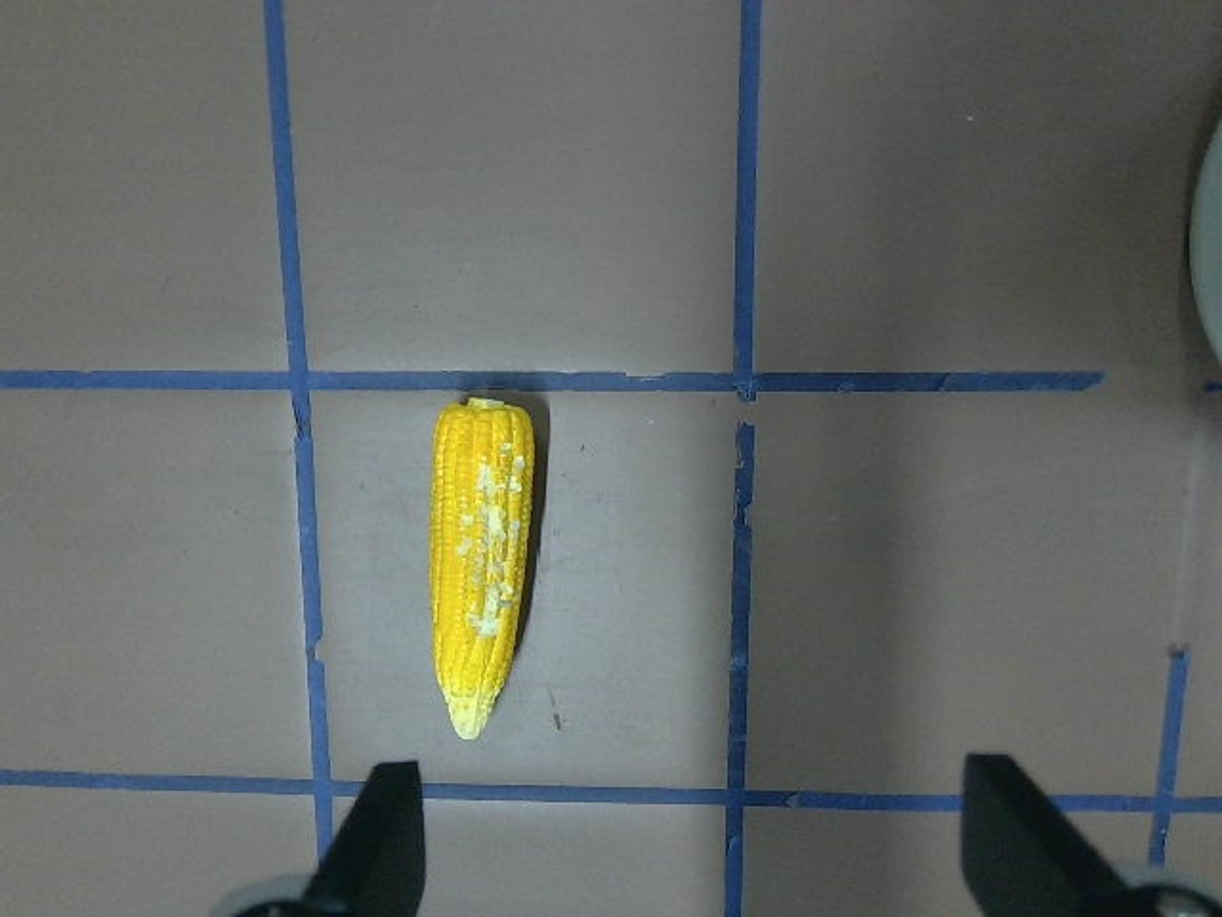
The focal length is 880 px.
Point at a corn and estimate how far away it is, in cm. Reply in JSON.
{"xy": [482, 440], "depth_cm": 43.8}
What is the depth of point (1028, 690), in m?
0.490
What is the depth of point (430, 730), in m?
0.511
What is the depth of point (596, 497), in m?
0.482
